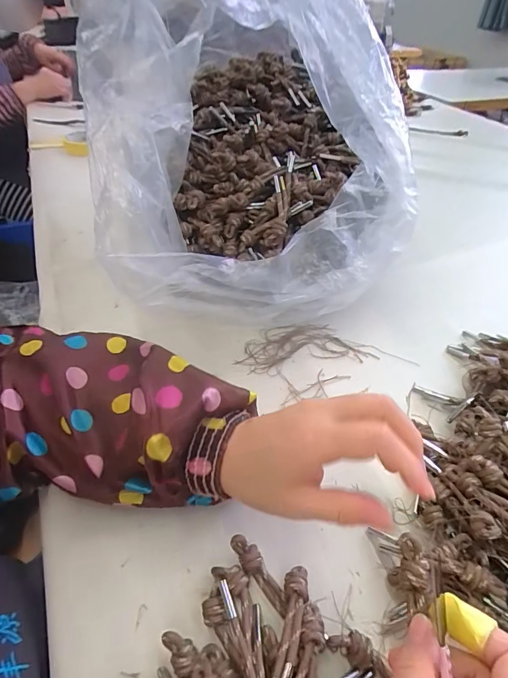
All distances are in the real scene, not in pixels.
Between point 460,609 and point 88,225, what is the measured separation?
0.646 meters

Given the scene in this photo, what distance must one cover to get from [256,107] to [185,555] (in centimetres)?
50.3

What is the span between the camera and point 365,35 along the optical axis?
0.309m

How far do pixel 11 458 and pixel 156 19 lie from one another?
1.284 feet

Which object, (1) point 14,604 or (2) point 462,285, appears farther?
(2) point 462,285

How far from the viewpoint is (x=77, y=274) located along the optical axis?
52.4cm

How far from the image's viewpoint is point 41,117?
1.085 m

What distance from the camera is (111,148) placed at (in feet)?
1.126

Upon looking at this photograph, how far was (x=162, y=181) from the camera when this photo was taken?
1.221 ft

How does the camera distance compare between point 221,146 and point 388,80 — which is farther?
point 221,146

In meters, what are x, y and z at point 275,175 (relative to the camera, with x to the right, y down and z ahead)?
(0.025, -0.179, 0.438)

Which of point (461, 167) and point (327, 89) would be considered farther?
point (461, 167)

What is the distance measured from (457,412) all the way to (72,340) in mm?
344

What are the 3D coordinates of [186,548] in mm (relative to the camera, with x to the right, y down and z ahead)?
(-48, 152, 288)

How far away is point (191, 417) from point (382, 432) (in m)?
0.115

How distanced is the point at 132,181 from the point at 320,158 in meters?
0.227

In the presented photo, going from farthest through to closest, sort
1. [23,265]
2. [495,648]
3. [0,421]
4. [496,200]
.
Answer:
[23,265], [496,200], [0,421], [495,648]

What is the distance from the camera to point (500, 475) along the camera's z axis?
27.3 cm

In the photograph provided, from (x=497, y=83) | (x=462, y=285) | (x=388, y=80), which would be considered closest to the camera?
(x=388, y=80)

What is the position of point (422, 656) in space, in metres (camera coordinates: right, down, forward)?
(0.079, 0.148, 0.176)

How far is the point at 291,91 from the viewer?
0.508m

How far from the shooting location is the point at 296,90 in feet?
1.663

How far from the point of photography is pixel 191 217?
454 millimetres
